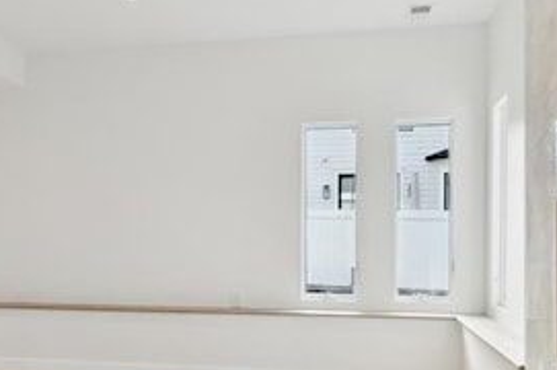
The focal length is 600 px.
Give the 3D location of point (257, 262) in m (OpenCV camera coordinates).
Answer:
(-0.19, 0.70, 5.29)

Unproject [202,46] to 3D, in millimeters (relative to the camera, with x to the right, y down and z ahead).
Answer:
(-701, -1222, 5619)

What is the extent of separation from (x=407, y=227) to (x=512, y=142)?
125 cm

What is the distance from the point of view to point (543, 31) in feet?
8.61

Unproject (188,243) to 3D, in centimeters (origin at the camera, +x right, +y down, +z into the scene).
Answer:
(-83, 55, 541)

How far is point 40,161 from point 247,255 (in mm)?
2244

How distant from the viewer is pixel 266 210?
5341mm

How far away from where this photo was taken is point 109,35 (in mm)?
5387

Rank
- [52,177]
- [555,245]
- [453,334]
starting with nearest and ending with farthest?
[555,245] < [453,334] < [52,177]

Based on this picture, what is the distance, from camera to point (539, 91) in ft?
8.67

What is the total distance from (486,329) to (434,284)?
3.63ft

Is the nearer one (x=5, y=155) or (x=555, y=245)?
(x=555, y=245)

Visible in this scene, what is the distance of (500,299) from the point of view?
173 inches

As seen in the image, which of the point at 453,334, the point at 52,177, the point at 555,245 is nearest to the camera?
the point at 555,245

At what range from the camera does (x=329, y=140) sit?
5413 millimetres

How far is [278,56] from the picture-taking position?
5481 millimetres

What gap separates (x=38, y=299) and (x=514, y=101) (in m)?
4.44

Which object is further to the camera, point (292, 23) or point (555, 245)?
point (292, 23)

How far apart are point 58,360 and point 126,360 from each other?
0.66 metres

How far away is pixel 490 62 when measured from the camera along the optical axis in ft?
16.6

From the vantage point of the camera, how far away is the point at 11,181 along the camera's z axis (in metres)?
5.77

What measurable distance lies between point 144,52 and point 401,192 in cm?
267
